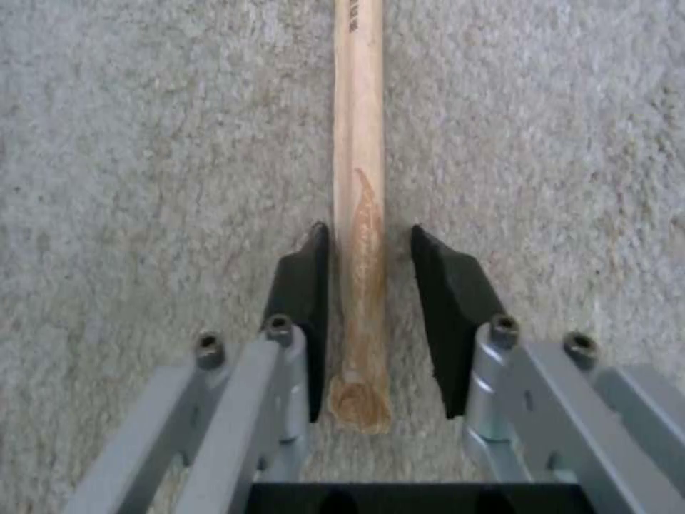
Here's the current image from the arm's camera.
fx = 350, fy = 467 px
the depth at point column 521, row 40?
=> 135mm
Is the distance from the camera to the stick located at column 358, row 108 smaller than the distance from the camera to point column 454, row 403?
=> No
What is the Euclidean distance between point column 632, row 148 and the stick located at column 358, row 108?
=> 105mm
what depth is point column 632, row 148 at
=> 130mm
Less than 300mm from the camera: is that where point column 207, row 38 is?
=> Yes
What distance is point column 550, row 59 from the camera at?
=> 135mm
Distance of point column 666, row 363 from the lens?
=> 120mm
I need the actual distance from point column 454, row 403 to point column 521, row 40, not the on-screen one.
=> 112mm
